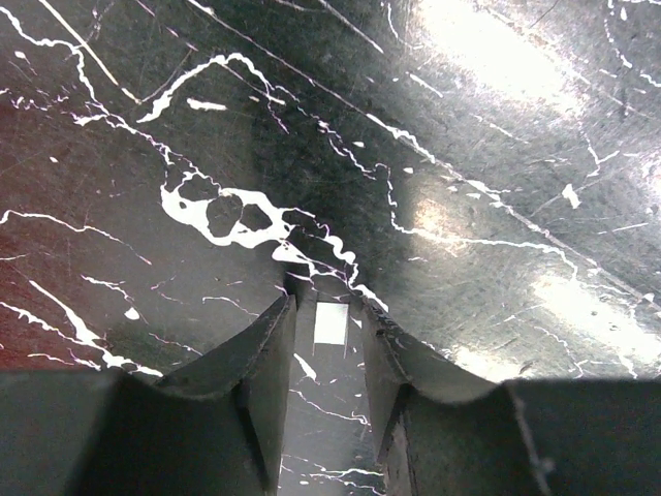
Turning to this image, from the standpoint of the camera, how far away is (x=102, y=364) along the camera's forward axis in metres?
0.176

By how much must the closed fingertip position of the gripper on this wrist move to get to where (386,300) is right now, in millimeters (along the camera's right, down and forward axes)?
(22, -1, 1)

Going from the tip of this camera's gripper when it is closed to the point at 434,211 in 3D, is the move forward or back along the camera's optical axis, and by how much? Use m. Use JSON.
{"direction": "back", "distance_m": 0.019}

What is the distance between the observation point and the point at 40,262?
14.9 centimetres

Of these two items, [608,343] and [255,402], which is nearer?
[255,402]

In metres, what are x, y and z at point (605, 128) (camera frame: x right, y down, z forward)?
(0.078, -0.035, 0.114)

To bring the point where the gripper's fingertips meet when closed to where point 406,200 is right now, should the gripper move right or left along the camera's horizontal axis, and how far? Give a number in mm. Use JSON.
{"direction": "right", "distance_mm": 26}

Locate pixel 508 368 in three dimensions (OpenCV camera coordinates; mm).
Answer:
(73, 48, 165)

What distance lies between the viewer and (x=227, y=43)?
0.107m

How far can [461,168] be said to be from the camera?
12.2cm

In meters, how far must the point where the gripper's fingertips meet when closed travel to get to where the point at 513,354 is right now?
0.079

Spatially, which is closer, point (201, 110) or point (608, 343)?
point (201, 110)

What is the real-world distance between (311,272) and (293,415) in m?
0.083

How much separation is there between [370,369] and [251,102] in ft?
0.297

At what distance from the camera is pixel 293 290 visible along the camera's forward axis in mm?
150

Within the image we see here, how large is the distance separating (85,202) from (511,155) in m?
0.138

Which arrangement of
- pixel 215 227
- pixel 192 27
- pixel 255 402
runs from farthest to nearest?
pixel 215 227
pixel 192 27
pixel 255 402

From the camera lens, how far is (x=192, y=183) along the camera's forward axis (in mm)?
129

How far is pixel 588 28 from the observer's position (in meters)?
0.101

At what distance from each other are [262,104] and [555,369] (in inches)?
6.00

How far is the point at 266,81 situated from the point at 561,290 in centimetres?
12.2

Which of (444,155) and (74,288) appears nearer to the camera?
(444,155)

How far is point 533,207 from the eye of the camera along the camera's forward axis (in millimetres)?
128

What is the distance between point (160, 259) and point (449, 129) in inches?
4.23

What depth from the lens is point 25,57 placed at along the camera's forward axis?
11.2cm

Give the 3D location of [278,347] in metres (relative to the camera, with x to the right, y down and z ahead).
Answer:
(-0.015, 0.027, 0.112)

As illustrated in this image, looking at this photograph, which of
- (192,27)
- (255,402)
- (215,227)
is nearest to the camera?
(255,402)
